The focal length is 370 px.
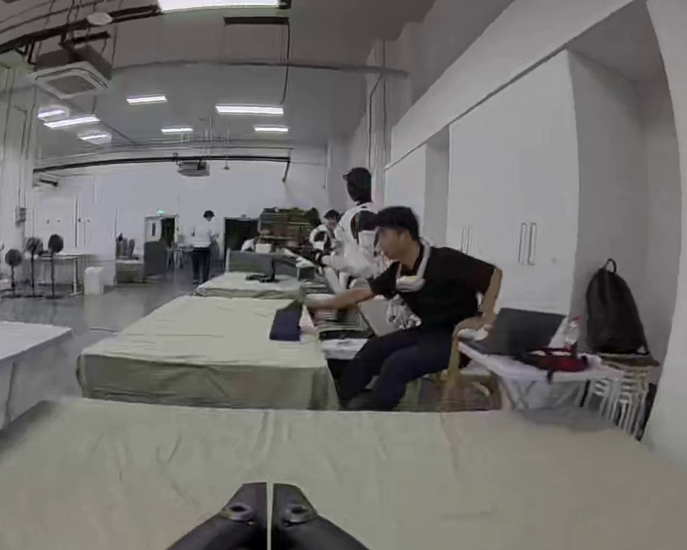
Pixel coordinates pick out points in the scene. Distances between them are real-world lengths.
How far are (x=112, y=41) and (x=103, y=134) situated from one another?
2.17 meters

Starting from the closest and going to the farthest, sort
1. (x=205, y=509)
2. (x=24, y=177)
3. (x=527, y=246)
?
1. (x=205, y=509)
2. (x=527, y=246)
3. (x=24, y=177)

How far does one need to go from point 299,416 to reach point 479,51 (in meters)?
3.36

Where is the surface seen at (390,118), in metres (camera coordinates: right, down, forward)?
(0.924, -2.856, 6.503)

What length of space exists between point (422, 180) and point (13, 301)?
6.65 m

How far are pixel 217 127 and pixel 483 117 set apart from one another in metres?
6.15

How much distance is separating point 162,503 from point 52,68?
523.4 cm

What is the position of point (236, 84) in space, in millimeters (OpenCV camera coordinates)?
(-1999, -3923, 6760)

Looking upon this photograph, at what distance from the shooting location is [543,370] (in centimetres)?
120.6

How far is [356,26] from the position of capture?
238.77 inches

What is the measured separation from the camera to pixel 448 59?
4894 millimetres

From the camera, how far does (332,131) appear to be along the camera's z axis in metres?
8.33

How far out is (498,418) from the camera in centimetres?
113.5

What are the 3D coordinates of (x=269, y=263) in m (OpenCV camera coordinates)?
(-1.119, -0.188, 5.581)

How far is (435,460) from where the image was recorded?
856 millimetres

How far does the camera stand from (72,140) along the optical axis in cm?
637.7

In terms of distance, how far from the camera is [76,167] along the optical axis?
249.47 inches

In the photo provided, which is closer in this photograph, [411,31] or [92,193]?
[411,31]

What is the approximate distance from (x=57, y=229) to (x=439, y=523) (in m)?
7.76

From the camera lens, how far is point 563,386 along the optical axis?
143.8 centimetres

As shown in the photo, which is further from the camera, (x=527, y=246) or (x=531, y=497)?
(x=527, y=246)

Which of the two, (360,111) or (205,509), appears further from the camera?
(360,111)

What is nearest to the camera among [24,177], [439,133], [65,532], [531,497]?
[65,532]
